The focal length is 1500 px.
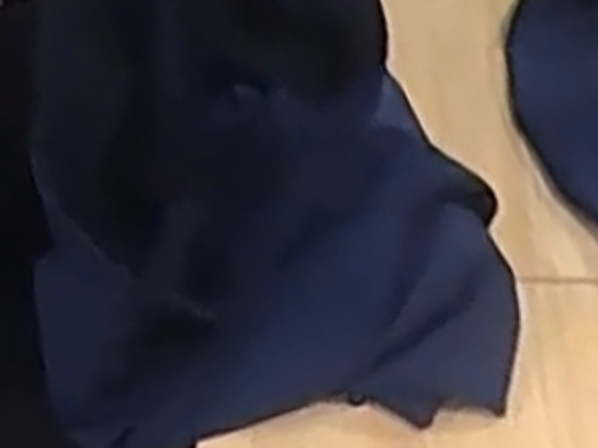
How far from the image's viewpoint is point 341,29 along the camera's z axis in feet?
2.536

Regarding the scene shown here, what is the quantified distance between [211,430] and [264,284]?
0.071 m

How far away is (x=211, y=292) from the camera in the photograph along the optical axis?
0.689 meters

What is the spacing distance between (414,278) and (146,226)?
4.97 inches

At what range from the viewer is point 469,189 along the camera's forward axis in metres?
0.732

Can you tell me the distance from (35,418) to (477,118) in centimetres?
29.1

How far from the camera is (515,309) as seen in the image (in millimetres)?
706

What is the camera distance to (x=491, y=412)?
2.242ft

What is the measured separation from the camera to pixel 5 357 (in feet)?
2.401

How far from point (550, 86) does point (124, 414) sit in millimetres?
322

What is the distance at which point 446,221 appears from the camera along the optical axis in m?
0.714

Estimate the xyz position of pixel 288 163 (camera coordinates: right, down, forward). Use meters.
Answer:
(-0.005, -0.029, 0.718)

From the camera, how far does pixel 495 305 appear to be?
0.699 m

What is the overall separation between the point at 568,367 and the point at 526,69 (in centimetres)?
21.5

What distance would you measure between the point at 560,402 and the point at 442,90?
21.9 cm

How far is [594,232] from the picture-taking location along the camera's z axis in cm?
76.9

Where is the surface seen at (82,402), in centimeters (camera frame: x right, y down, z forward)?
(-9.6, 7.9, 67.1)

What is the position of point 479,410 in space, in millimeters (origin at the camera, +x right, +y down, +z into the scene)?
(82, 85, 682)
